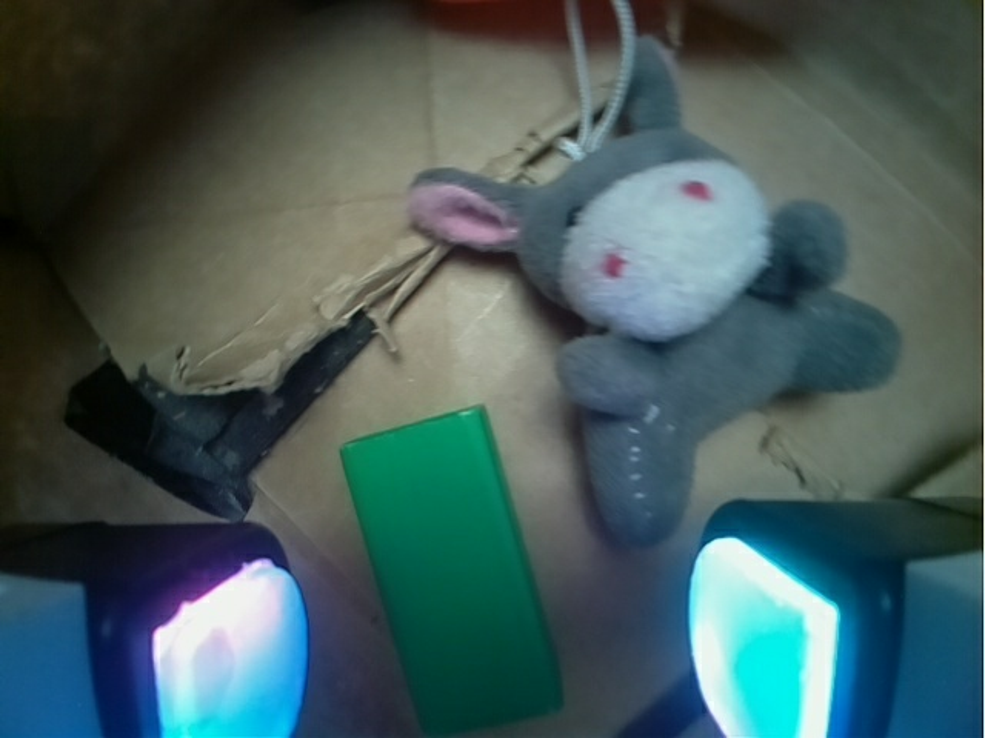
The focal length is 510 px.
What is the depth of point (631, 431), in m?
0.083
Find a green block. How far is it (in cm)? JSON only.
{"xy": [433, 500], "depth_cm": 9.9}
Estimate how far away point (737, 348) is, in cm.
8.0
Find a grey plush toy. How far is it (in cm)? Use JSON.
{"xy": [651, 239], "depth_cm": 7.1}
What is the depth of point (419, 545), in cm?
9.9
